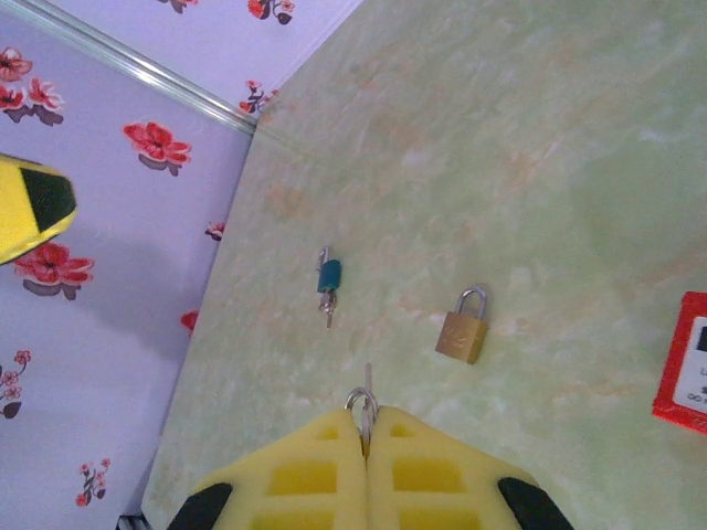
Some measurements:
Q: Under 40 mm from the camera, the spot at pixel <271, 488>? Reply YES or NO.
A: NO
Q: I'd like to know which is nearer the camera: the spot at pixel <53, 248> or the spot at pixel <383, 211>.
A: That's the spot at pixel <383, 211>.
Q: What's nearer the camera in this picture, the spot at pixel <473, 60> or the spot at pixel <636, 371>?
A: Going with the spot at pixel <636, 371>.
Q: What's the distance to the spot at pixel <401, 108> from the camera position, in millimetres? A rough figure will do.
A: Depth: 390 mm.
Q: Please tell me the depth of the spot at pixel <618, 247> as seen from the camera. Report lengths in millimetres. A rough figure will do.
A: Approximately 192 mm.
